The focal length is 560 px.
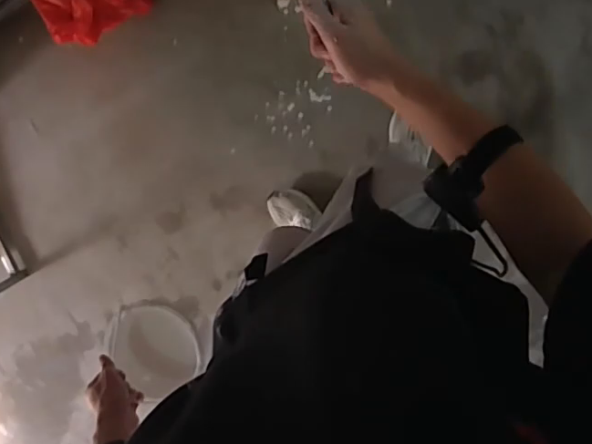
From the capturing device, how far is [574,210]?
0.435m

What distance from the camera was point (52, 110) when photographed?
1.594 m

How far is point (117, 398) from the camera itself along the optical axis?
0.696 metres

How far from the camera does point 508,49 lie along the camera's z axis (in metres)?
1.341

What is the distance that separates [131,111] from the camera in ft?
5.083

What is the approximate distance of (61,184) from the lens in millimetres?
1643

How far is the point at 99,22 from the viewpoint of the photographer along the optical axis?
138.6cm

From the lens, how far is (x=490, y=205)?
0.472 metres
